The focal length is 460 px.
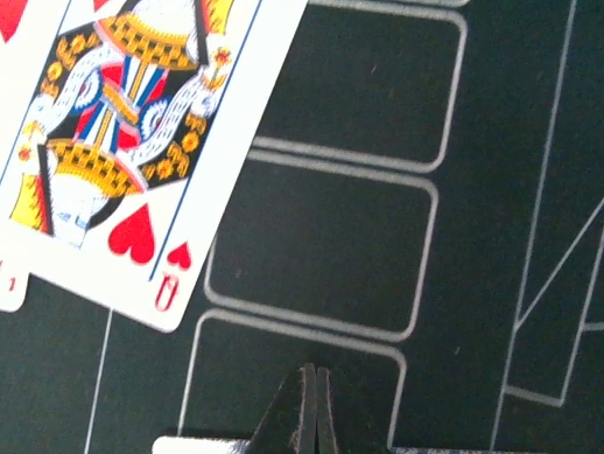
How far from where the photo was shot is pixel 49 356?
0.104 m

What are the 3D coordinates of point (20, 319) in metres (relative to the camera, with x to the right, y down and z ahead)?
(-0.066, 0.021, 0.105)

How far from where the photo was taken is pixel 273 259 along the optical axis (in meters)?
0.098

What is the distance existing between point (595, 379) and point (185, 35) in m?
0.112

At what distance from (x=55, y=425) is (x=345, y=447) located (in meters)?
0.076

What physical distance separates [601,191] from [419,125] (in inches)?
1.51

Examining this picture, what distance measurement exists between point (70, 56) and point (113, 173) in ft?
0.095

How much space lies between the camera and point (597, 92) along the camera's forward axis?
91 millimetres

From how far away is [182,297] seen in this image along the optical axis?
3.92 inches

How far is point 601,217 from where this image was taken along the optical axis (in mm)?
90

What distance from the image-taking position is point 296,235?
0.321 ft

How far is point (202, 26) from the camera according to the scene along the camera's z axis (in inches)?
3.97

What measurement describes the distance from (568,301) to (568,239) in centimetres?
1.2

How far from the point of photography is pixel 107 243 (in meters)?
0.102

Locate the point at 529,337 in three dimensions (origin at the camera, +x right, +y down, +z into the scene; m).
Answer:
(0.046, 0.022, 0.091)

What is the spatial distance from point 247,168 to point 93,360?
56mm

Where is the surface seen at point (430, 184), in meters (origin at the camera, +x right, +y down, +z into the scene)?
(0.027, -0.009, 0.095)

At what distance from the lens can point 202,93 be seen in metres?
0.100
